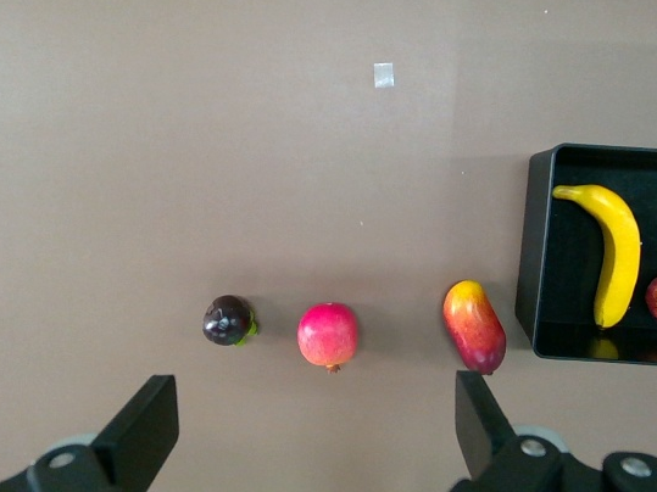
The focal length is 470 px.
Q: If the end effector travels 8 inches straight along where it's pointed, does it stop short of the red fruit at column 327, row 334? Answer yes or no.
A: Yes
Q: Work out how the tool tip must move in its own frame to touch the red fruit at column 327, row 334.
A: Left 0.6 inches / down 5.0 inches / forward 15.3 inches
